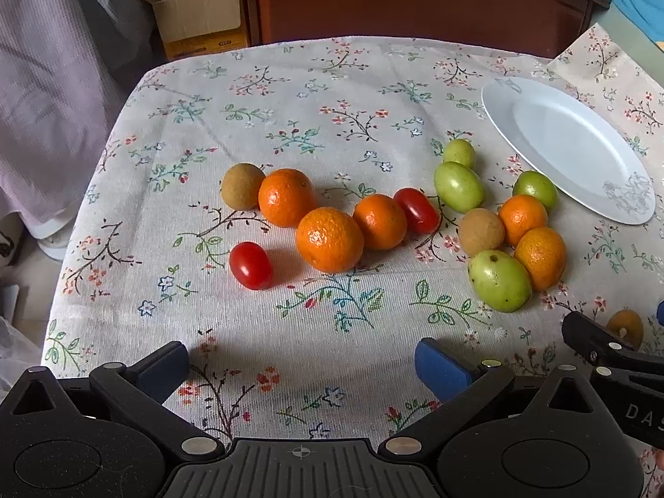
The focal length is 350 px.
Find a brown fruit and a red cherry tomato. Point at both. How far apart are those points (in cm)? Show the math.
Brown fruit: pixel (479, 229), depth ≈ 16.8 cm
Red cherry tomato: pixel (250, 267), depth ≈ 16.4 cm
Offset across the image ≈ 12.0 cm
Depth offset = 16.8 − 16.4 = 0.4 cm
Total distance = √(offset across the image² + depth offset²) = √(12.0² + 0.4²) = 12.0 cm
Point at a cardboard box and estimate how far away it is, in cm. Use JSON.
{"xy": [204, 21], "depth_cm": 39.2}
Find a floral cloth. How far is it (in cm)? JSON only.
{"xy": [313, 356], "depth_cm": 15.3}
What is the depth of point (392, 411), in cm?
13.7
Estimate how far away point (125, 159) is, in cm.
23.2
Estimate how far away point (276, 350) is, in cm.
15.4
